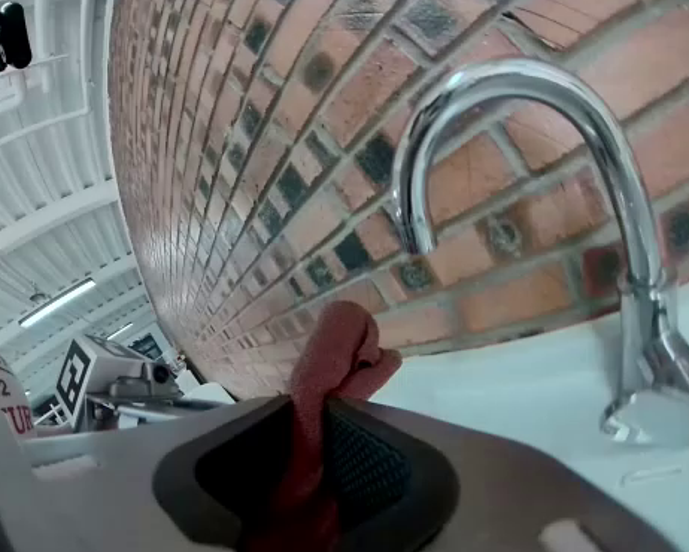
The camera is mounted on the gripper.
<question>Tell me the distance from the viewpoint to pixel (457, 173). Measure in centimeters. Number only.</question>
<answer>18.3</answer>
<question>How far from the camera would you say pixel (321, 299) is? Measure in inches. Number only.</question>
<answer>14.4</answer>
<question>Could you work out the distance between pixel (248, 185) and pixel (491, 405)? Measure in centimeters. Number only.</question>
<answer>44.9</answer>
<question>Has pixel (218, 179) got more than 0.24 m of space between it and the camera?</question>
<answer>yes</answer>
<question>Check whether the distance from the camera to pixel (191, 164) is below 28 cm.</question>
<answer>no</answer>
